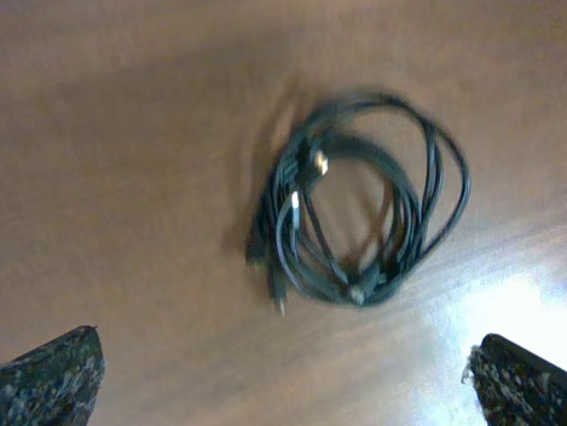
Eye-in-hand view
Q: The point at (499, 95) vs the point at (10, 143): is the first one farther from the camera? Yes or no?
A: Yes.
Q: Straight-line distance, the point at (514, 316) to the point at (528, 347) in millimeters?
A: The distance from the point at (514, 316) to the point at (528, 347) is 35 mm.
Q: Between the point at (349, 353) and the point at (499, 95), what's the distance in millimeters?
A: The distance of the point at (349, 353) from the point at (499, 95) is about 290 mm.
